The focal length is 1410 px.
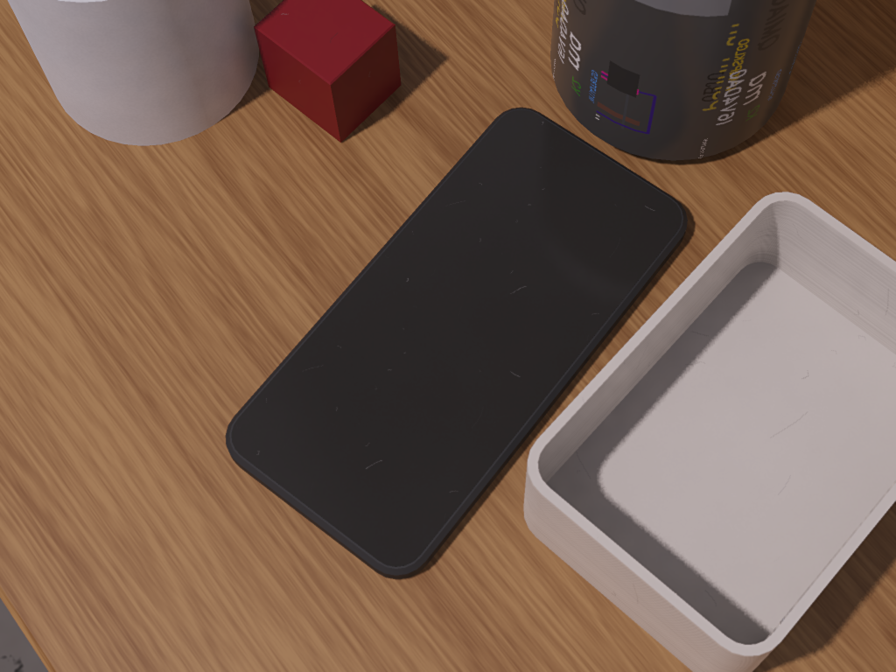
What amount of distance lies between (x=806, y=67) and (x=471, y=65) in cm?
11.1

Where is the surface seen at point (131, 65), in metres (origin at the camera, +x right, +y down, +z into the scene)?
(-0.094, -0.080, 0.419)

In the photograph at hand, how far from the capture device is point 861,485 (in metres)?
0.405

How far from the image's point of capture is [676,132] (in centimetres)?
43.1

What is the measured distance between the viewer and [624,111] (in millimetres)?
429

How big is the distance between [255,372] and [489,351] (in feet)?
0.234

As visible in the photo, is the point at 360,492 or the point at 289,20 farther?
the point at 289,20

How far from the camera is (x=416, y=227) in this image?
437 mm

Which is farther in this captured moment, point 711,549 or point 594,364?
point 594,364

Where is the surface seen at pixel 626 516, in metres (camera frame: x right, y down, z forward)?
(0.051, 0.052, 0.404)

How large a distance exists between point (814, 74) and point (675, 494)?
155 millimetres

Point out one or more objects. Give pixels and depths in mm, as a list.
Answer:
- block [330, 59]: 431 mm

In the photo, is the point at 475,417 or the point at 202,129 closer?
the point at 475,417

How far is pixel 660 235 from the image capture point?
17.06 inches

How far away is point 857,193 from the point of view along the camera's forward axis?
1.466 ft

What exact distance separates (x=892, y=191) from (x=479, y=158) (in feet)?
0.430

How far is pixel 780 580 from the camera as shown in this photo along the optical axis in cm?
39.5

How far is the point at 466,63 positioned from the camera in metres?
0.470
